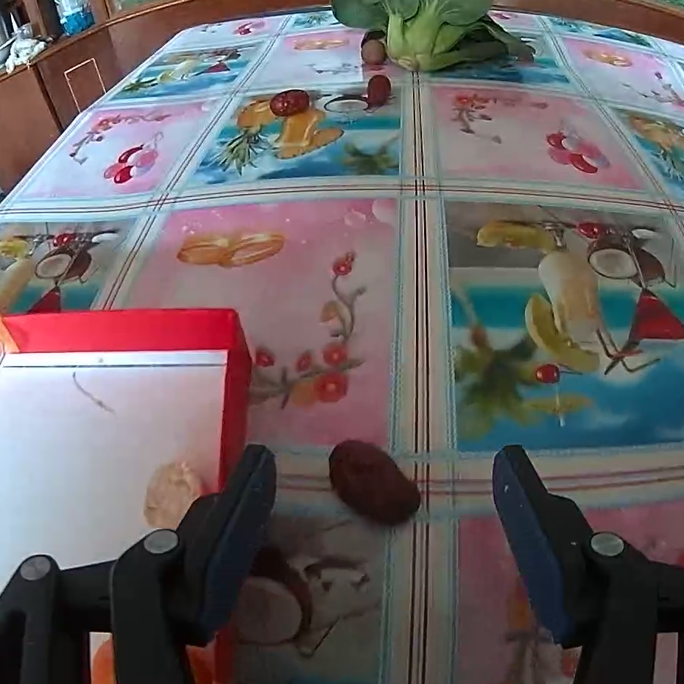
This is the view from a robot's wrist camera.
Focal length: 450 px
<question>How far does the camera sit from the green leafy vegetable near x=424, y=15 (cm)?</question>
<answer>28.0</answer>
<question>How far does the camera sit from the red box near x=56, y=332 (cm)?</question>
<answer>14.4</answer>
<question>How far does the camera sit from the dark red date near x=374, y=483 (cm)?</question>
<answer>12.4</answer>
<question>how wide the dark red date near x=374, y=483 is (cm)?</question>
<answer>1.9</answer>
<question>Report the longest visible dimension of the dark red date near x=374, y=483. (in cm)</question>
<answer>3.0</answer>
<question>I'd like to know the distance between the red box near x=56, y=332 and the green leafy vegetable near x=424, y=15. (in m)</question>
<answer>0.322</answer>
